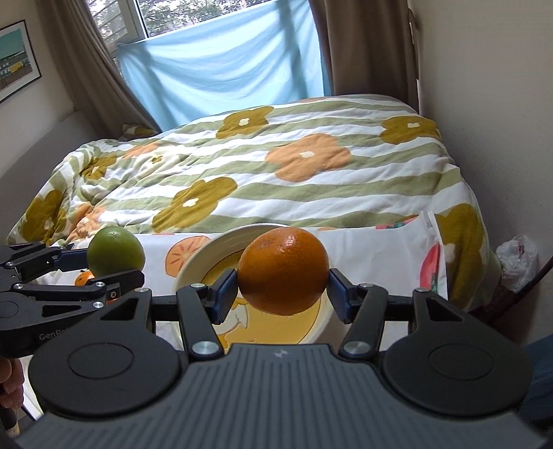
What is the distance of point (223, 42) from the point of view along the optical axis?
1262 millimetres

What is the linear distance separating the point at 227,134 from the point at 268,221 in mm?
634

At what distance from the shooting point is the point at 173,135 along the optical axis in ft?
4.085

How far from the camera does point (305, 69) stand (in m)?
1.365

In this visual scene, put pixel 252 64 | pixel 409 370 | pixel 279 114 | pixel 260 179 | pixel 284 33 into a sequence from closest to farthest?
pixel 409 370
pixel 260 179
pixel 279 114
pixel 284 33
pixel 252 64

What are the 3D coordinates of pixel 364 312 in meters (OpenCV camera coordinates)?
(0.028, 0.033, 0.077)

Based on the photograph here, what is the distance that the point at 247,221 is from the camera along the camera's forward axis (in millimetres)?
673

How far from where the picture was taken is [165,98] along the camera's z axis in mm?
1515

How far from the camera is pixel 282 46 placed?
4.172 ft

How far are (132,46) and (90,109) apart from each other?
558mm

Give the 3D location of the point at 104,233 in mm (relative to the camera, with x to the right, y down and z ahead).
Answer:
(-145, 18, 178)

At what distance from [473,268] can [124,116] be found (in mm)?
2079

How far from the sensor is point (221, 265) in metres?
0.345

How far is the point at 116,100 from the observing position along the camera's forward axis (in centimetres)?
141.9

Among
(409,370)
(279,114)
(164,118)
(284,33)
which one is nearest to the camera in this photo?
(409,370)

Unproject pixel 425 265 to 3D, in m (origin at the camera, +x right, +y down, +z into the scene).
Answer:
(0.173, 0.062, 0.267)

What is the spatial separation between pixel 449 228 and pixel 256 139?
789 mm

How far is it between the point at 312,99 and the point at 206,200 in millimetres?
750

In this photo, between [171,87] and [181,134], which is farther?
[171,87]

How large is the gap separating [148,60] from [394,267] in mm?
1796

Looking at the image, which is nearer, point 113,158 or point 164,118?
point 113,158

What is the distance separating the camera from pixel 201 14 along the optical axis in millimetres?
1153

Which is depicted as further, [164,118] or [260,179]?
[164,118]
